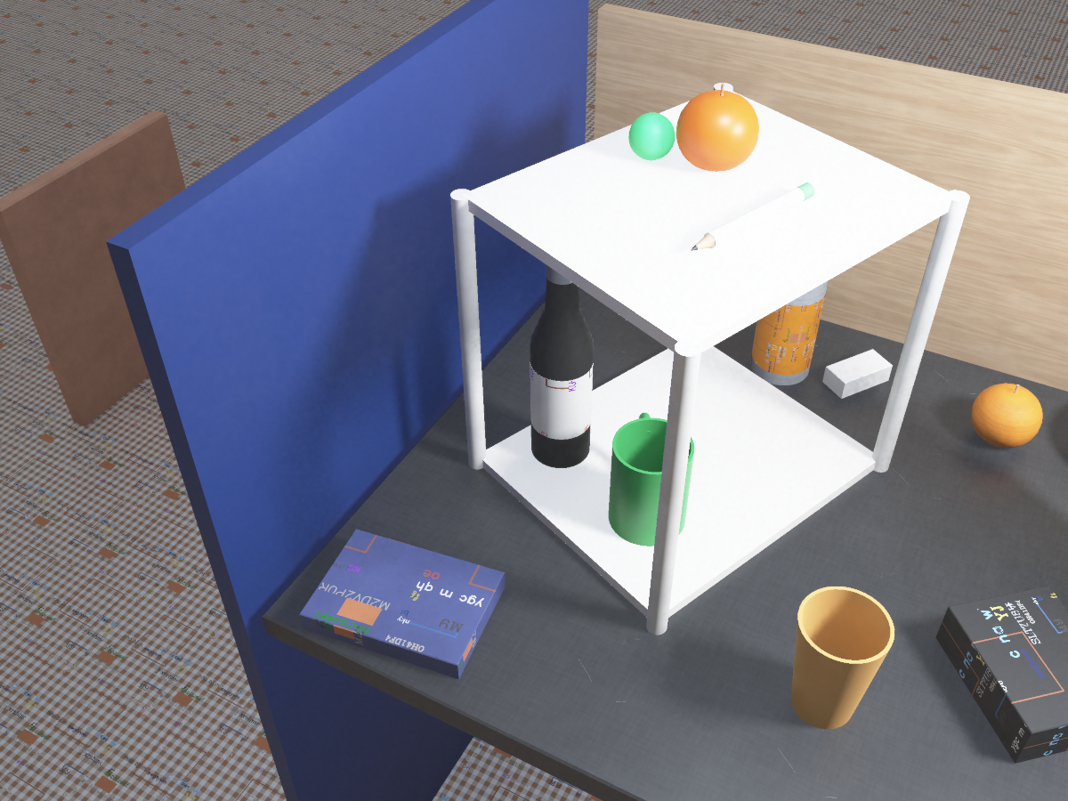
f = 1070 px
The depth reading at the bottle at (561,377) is 99.2 cm.
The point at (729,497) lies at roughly 103.9 cm from the camera.
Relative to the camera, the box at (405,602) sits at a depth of 93.5 cm.
